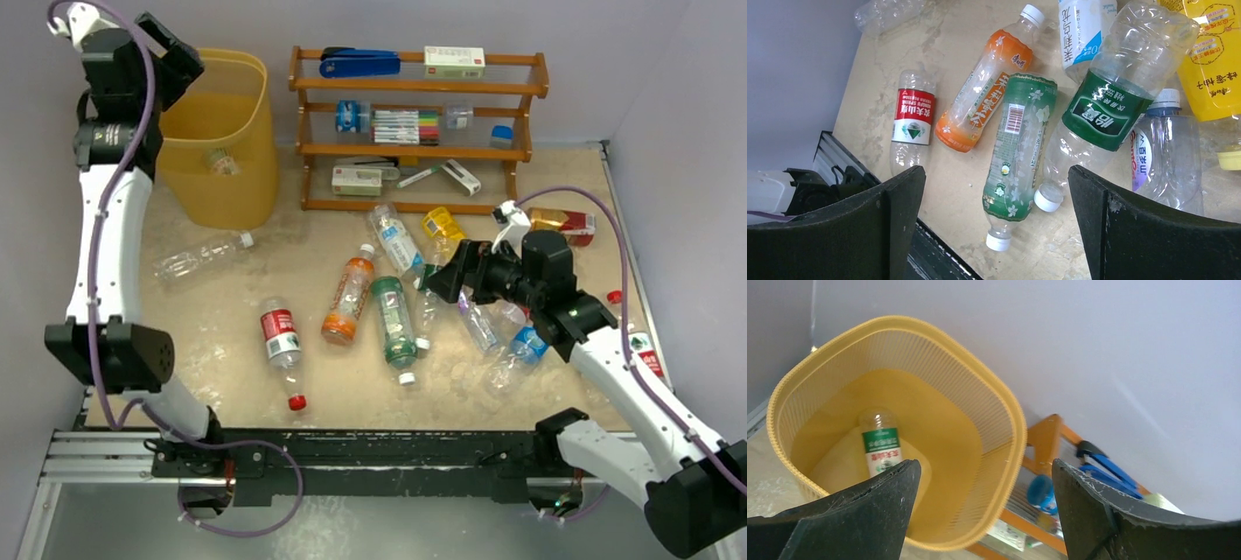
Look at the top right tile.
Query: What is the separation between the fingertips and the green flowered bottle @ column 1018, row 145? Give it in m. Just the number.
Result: 0.145
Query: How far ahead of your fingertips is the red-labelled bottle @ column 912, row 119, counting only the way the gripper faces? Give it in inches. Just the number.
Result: 8.3
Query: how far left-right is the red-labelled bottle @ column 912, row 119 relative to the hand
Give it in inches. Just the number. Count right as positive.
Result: -5.6
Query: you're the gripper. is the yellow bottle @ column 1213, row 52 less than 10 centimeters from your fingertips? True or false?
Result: false
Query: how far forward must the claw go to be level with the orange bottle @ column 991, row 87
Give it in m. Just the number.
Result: 0.184
